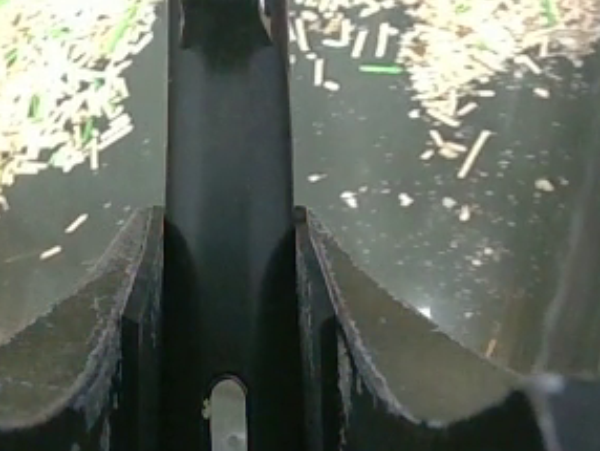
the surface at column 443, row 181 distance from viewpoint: 10.5 inches
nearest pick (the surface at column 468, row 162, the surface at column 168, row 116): the surface at column 168, row 116
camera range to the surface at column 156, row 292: 4.6 inches
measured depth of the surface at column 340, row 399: 3.3 inches
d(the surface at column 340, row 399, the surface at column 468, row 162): 7.5 inches
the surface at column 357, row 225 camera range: 10.5 inches
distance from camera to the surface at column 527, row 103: 10.4 inches
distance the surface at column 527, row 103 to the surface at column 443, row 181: 1.4 inches
